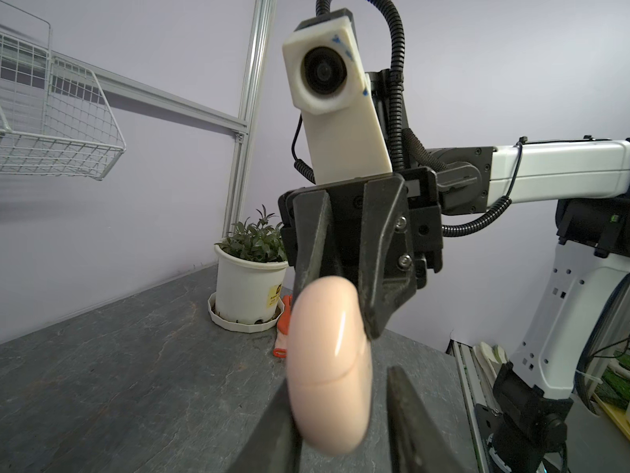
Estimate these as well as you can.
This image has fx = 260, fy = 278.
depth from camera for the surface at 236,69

736 millimeters

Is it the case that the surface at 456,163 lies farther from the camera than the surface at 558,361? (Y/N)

N

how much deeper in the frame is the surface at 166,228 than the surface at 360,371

609 millimeters

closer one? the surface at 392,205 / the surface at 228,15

The surface at 392,205

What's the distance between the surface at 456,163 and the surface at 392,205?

141 millimeters

